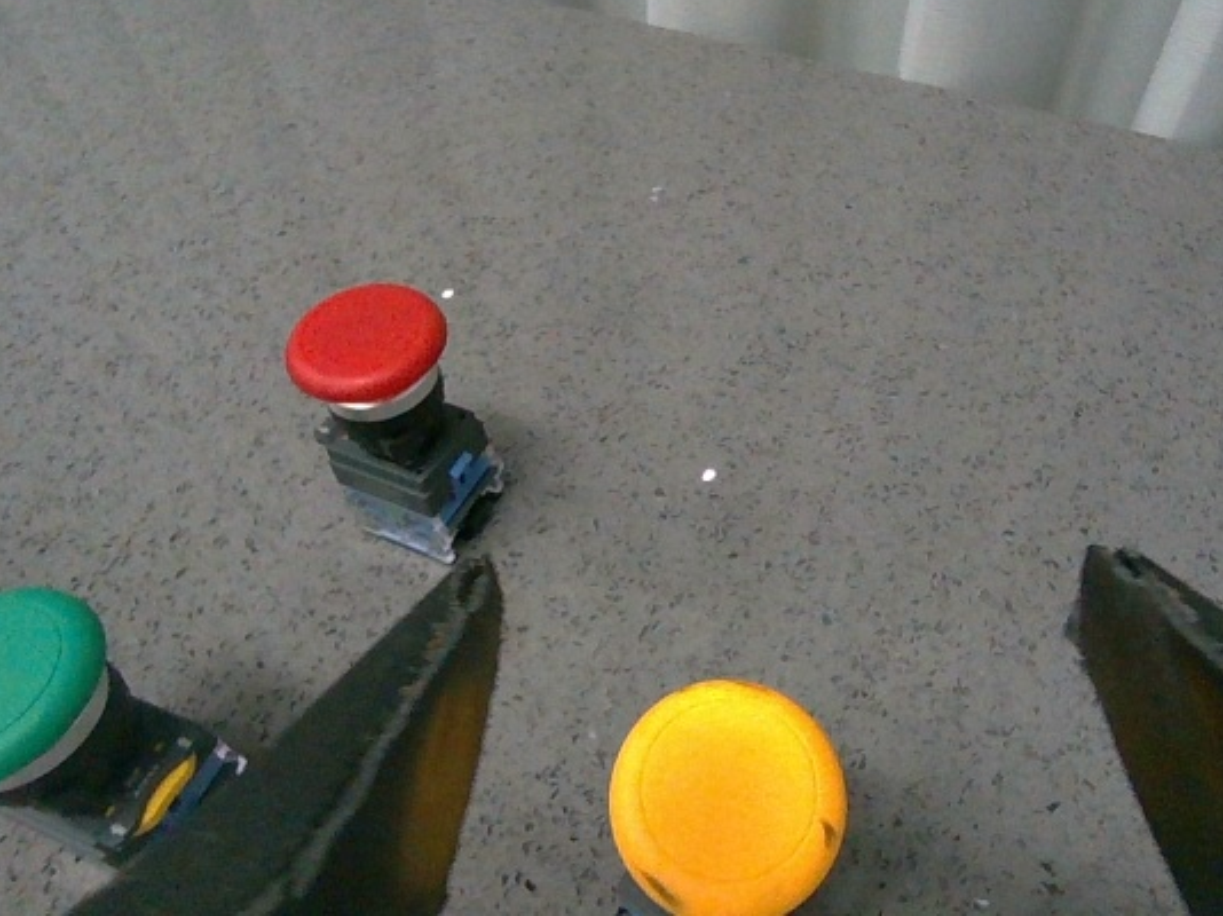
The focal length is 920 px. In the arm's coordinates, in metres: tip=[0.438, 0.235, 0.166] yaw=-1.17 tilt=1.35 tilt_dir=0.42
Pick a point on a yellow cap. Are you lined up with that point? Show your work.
Yellow cap: pixel (727, 800)
Going straight down, the gripper lands at: (747, 814)
Offset right in the image ≈ -0.003 m
Offset up in the image ≈ 0.002 m
Image right, in the arm's axes = (cos(yaw), sin(yaw)) = (cos(-1.17), sin(-1.17)) = (0.390, -0.921)
Image up, in the arm's axes = (-sin(yaw), cos(yaw)) = (0.921, 0.390)
Move = offset right × image right + offset up × image up = -0.003 × (0.390, -0.921) + 0.002 × (0.921, 0.390) = (0.001, 0.004) m
Goal = tip + move = (0.438, 0.235) + (0.001, 0.004) = (0.439, 0.239) m
Length of the move = √(0.001² + 0.004²) = 0.004 m
Lined up (within 0.02 m)? 0.004 < 0.02, so yes
